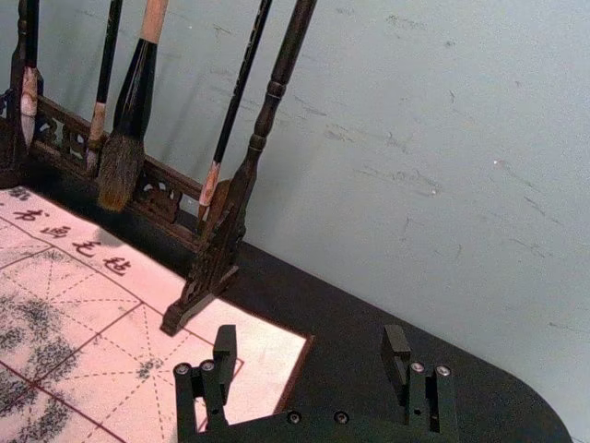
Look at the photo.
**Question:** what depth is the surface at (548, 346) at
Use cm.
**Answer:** 39.6 cm

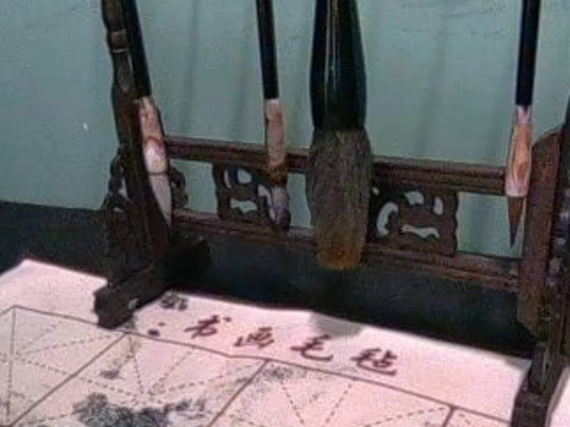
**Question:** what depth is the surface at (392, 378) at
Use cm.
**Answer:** 34.7 cm

